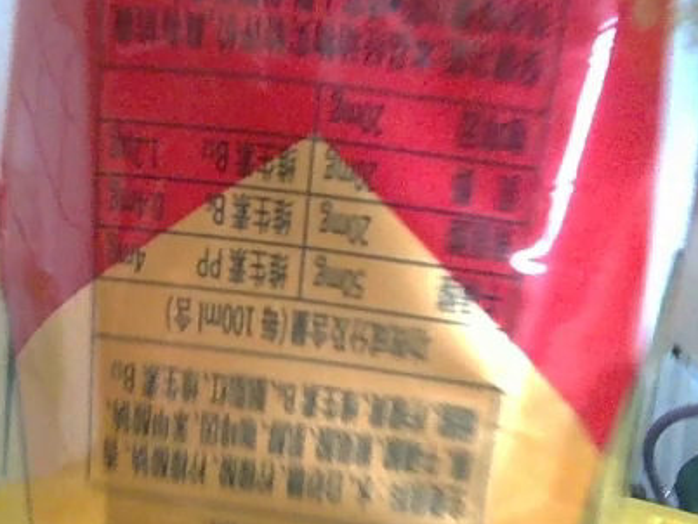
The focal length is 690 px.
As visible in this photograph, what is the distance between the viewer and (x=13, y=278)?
64 mm

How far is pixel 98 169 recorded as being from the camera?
0.196 ft

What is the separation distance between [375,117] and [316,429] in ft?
0.094

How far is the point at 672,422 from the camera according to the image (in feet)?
1.819

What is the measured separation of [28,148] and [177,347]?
2.2cm

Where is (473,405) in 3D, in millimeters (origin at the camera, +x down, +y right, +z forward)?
(13, 11, 64)

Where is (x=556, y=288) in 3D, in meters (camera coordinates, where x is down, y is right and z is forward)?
(0.002, 0.018, 0.063)

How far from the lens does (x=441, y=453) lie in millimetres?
65

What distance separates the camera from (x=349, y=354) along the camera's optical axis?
6.2 cm

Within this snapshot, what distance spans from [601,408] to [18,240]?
0.059 m

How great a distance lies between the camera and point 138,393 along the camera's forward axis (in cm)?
6.3

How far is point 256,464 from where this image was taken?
0.064 m

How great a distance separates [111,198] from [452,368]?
34mm

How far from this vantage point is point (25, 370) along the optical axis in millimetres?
65

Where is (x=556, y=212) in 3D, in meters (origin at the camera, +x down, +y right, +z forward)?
(-0.004, 0.018, 0.062)

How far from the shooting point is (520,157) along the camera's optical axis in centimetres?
6.0

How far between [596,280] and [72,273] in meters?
0.048

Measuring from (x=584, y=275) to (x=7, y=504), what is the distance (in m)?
0.063
